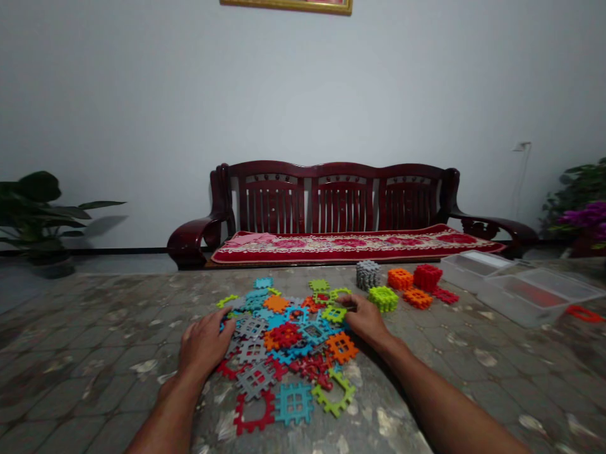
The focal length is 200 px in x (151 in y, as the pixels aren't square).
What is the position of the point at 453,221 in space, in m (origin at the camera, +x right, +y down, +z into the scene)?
(1.116, -0.052, 1.425)

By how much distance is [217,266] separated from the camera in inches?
37.00

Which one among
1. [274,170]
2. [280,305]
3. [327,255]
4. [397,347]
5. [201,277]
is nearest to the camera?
[397,347]

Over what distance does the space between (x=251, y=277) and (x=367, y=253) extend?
24.19 inches

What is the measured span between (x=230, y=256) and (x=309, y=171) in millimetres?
892

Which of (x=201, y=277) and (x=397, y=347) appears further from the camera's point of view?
(x=201, y=277)

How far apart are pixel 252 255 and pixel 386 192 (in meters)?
1.12

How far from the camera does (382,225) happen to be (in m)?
1.50

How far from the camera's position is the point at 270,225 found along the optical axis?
1.42 meters

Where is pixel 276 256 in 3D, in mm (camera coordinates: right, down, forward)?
(-127, 190, 970)

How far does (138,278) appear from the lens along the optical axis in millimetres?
628

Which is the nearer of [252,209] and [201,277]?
[201,277]

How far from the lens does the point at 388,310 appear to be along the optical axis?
1.549 ft

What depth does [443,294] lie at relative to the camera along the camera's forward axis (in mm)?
525

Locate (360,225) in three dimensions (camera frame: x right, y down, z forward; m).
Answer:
(0.438, -0.012, 1.509)

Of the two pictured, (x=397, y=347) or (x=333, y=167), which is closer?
(x=397, y=347)

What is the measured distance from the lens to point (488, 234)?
3.919 ft

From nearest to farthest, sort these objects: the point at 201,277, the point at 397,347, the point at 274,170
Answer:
the point at 397,347 < the point at 201,277 < the point at 274,170

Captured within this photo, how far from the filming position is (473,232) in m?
1.30

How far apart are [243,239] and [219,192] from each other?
1.431 feet

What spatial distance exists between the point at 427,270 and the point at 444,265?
104mm

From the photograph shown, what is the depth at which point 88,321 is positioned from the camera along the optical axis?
0.46 metres

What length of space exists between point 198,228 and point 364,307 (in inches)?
32.95
